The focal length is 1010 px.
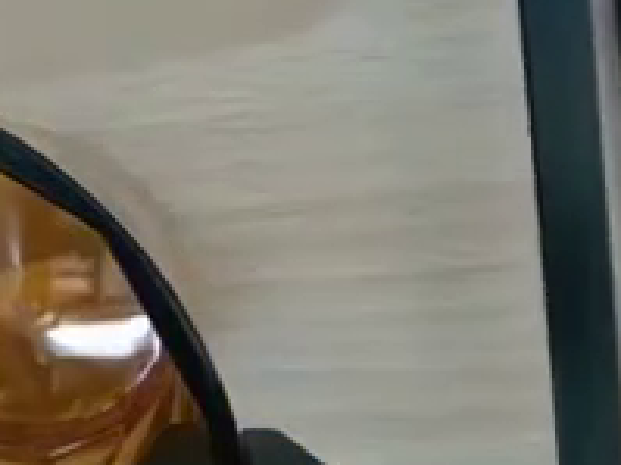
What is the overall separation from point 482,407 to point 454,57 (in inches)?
2.71

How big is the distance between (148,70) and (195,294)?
4.6 cm

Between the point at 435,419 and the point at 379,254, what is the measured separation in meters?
0.04

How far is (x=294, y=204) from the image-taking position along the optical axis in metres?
0.20

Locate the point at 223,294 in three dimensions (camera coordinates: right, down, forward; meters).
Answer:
(-0.018, 0.013, 0.207)

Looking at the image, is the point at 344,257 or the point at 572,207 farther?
the point at 344,257

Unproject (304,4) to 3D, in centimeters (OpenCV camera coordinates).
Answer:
(-0.2, -4.4, 20.1)

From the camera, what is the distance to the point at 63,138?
0.666ft

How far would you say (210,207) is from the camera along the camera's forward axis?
0.672 ft

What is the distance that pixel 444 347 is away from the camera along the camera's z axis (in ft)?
0.69

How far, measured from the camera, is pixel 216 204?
205 mm

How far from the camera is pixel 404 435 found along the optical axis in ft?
0.69

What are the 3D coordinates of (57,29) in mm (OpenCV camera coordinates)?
(-51, -40, 201)

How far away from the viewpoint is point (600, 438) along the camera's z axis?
180mm

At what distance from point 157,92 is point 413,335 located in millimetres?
70

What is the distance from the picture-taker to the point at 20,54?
0.20 metres

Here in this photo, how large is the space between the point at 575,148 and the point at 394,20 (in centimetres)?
4.6

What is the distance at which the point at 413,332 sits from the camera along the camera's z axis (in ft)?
0.68

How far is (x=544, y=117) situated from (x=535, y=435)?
69 mm
